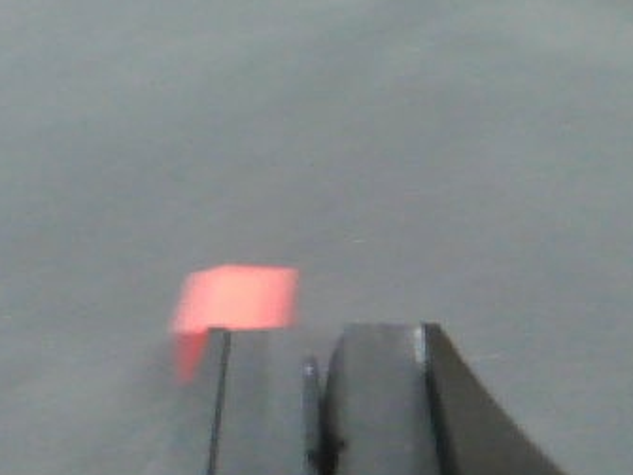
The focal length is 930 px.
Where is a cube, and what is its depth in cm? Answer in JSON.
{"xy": [235, 298], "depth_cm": 39.3}
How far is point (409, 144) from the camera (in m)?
0.526
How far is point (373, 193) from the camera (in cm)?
49.3
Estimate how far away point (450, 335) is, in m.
0.415
